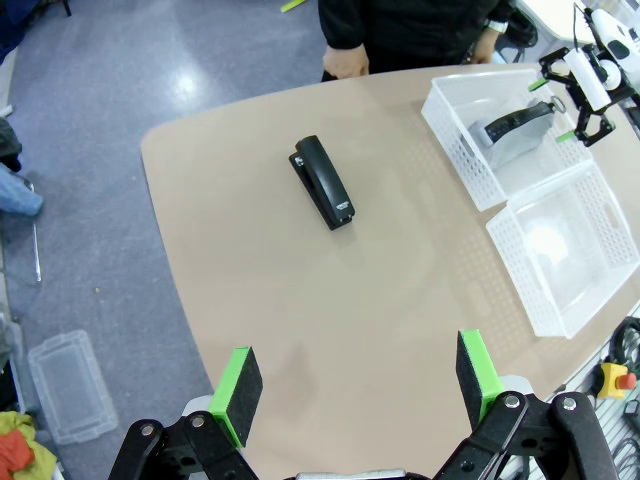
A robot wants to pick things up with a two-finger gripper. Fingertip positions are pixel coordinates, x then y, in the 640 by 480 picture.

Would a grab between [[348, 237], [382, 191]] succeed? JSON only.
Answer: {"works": false, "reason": "slips"}

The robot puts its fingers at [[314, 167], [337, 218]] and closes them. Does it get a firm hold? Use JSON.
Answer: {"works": false, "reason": "too_narrow"}

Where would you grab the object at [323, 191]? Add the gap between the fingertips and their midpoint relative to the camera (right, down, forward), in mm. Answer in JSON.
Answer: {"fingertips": [[307, 203], [333, 162]], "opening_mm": 72, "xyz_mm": [-1, -81, 459]}

